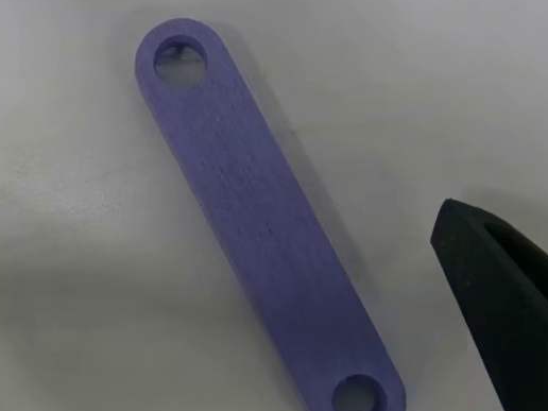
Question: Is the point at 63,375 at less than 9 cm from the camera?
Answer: no

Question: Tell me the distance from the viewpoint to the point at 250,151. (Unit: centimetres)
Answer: Somewhere near 13.5 cm.

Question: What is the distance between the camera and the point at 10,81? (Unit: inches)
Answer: It's roughly 5.3 in from the lens.

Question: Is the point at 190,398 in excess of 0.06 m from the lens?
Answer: yes

